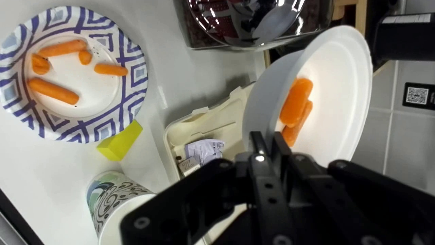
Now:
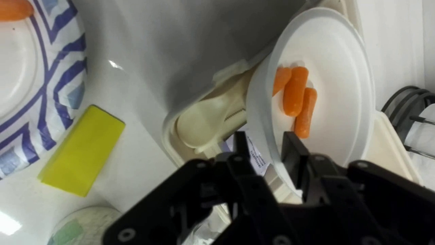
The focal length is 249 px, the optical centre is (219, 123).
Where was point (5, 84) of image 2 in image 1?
[101, 99]
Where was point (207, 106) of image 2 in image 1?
[184, 126]
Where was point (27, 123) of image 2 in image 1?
[112, 118]
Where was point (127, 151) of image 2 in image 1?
[139, 143]
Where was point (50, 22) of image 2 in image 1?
[135, 80]
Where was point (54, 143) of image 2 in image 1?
[123, 129]
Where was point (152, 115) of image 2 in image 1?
[155, 126]
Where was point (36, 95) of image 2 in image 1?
[115, 106]
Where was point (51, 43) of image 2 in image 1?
[131, 87]
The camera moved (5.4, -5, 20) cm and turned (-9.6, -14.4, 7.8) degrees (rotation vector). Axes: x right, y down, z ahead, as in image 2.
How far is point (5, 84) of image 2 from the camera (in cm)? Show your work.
In image 1: (101, 99)
Lens distortion: small
With the camera's turn undone = (101, 99) rotated by (9.6, 14.4, -7.8) degrees = (164, 71)
Disparity in x = 164 - 5 = 159 px
Pixels from centre = 164 - 219 = -55 px
Depth = (focal length * move right - pixels from centre * move ahead) / disparity = (249 * 5.4 - (-55) * 20) / 159 = (1344.6 - (-1100)) / 159 = 2444.6 / 159 = 15.4 cm
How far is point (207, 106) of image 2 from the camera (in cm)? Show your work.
In image 1: (184, 126)
Lens distortion: small
With the camera's turn undone = (184, 126) rotated by (9.6, 14.4, -7.8) degrees = (245, 84)
Disparity in x = 245 - 207 = 38 px
Pixels from centre = 245 - 219 = 26 px
Depth = (focal length * move right - pixels from centre * move ahead) / disparity = (249 * 5.4 - 26 * 20) / 38 = (1344.6 - 520) / 38 = 824.6 / 38 = 21.7 cm
